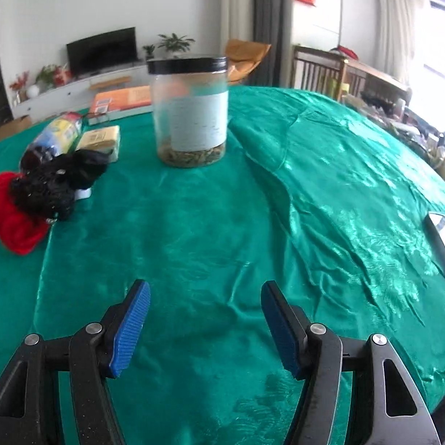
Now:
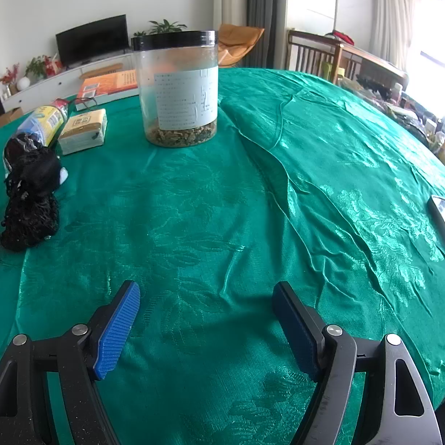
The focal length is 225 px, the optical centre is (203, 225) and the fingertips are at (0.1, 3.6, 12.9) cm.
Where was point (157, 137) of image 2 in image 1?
[169, 157]
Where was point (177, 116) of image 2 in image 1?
[189, 138]
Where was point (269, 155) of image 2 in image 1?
[274, 177]
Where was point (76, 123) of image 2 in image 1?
[91, 139]
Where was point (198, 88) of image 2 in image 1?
[209, 112]
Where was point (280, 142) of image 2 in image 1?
[284, 164]
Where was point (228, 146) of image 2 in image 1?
[236, 167]
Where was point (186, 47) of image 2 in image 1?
[199, 72]
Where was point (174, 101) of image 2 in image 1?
[186, 124]
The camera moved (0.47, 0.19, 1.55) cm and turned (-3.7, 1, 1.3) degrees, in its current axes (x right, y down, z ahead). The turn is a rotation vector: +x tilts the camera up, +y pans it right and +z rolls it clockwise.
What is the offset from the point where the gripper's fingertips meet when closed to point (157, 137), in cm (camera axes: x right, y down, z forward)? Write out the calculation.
In image 1: (169, 157)
Lens distortion: small
With the camera's turn undone = (169, 157) rotated by (3.7, -1, -1.3) degrees = (162, 141)
Shift in x = 162 − 157 = 5 px, too small to triangulate
Depth by eye ≈ 21.6 cm
Right of the camera ≈ -4.7 cm
Down from the camera ≈ -9.2 cm
From the fingertips = (right, down, depth) − fingertips = (-4.7, -9.2, 21.6) − (0.1, 3.6, 12.9) = (-4.8, -12.8, 8.7) cm
If I closed now, would that point be between the fingertips? no
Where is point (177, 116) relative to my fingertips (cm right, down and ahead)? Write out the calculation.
In image 1: (189, 138)
Lens distortion: too large to triangulate
Depth by eye ≈ 19.4 cm
Right of the camera ≈ -2.5 cm
Down from the camera ≈ -10.4 cm
From the fingertips = (right, down, depth) − fingertips = (-2.5, -10.4, 19.4) − (0.1, 3.6, 12.9) = (-2.6, -14.0, 6.5) cm
If I closed now, would that point be between the fingertips? no
